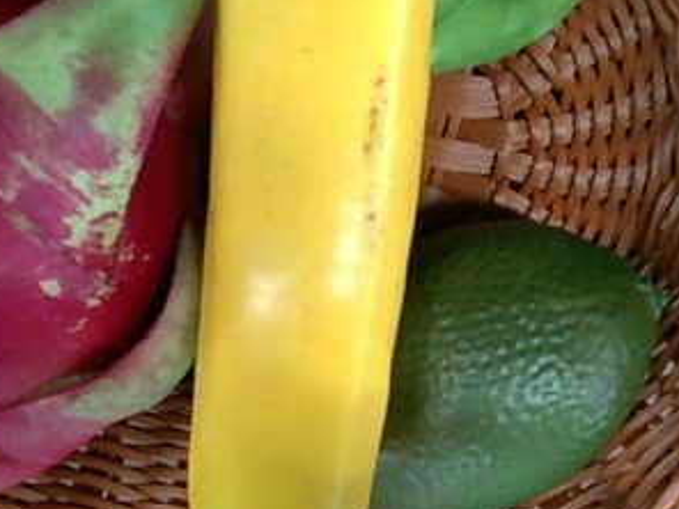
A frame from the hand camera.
Given the banana @ <315, 175> and the point at <503, 356>, the farther one from the lens is the point at <503, 356>.
The point at <253, 445> is at a depth of 162 mm.
The point at <164, 69> has a depth from the camera of 156 mm.
Looking at the point at <287, 186> and the point at <466, 212>, the one further back is the point at <466, 212>.
